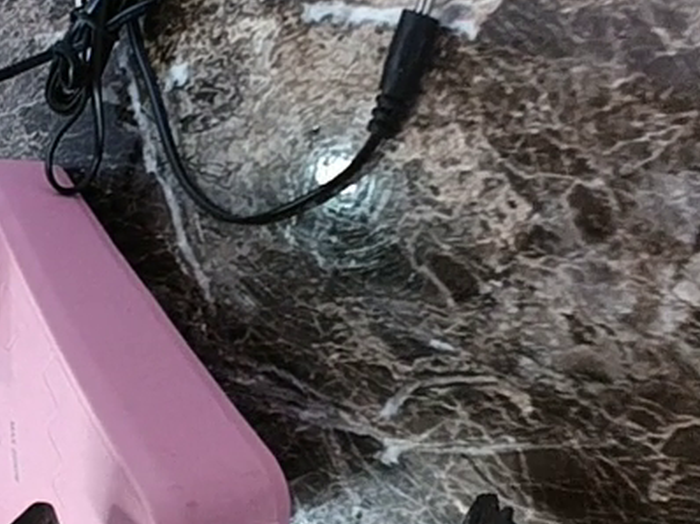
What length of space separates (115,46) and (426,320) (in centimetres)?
11.9

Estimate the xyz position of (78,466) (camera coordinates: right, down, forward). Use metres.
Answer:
(-0.050, 0.040, 0.102)

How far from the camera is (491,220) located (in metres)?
0.11

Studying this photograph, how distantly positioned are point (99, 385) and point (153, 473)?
21 mm

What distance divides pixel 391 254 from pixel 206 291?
0.162ft

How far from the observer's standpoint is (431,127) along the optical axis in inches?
4.66

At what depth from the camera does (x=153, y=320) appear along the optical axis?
124mm

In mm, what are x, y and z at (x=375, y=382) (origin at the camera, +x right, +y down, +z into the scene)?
(6, 25, 125)

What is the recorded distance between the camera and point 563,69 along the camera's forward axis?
10.6cm

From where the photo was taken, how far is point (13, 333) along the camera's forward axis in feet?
0.40

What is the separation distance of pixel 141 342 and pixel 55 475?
0.113 feet

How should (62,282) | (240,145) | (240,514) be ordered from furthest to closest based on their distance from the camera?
(240,145), (62,282), (240,514)

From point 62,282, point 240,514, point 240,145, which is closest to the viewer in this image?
point 240,514

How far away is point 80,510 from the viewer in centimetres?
10.2

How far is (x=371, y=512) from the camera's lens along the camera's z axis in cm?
12.5

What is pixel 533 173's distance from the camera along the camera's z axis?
4.32 inches

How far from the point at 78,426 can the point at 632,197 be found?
10.9 cm

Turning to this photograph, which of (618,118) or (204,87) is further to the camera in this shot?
(204,87)

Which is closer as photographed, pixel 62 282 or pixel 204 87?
pixel 62 282

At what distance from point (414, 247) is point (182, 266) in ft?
0.20

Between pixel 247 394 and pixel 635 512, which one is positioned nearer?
pixel 635 512

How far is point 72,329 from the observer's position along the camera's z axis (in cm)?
11.0

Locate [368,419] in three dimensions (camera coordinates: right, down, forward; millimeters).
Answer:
(4, 33, 126)
